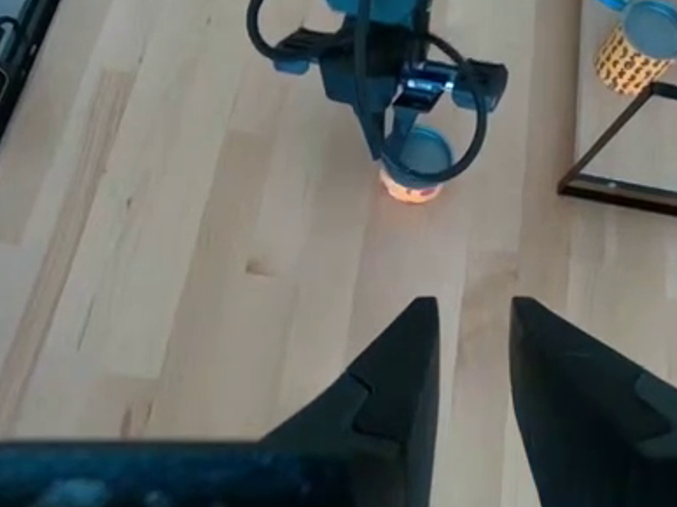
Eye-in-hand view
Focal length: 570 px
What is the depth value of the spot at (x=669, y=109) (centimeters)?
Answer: 49
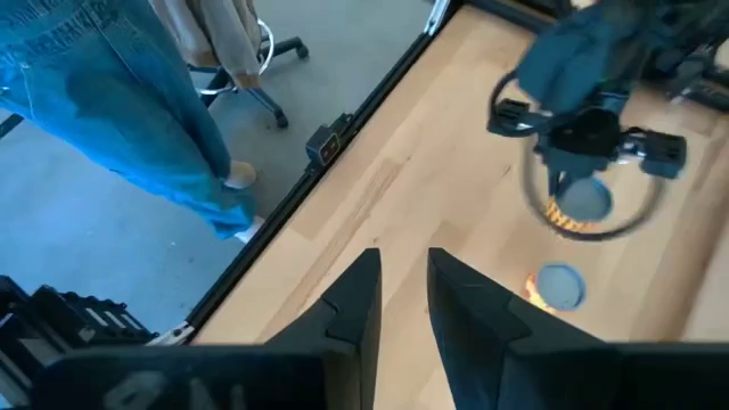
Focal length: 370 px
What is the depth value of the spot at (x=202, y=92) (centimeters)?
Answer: 147
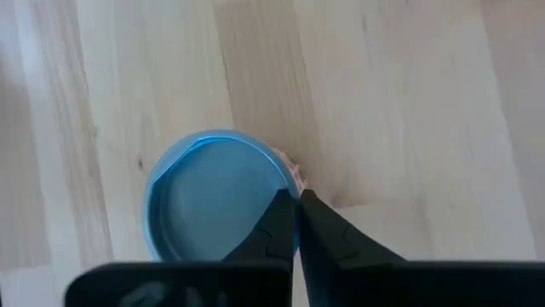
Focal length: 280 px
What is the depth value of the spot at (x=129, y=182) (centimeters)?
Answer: 18
